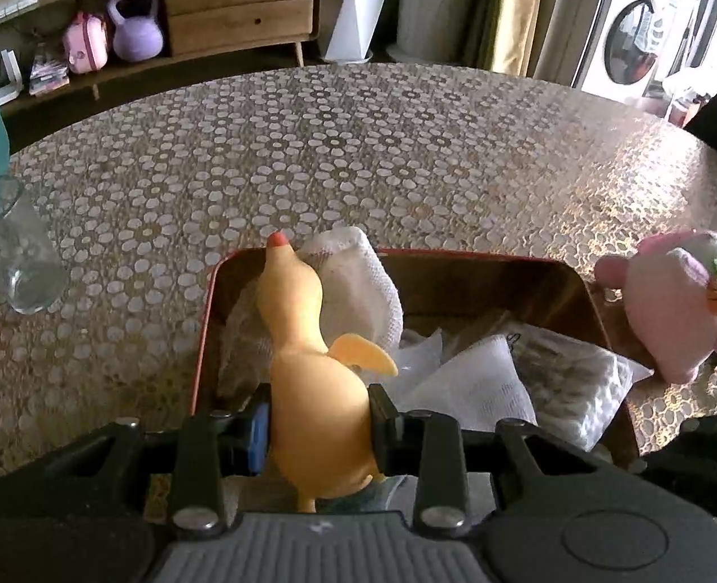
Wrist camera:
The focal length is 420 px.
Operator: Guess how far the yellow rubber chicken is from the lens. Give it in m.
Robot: 0.142
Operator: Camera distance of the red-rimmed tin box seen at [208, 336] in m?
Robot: 0.161
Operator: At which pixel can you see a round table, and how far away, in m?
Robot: [324, 143], 0.346 m
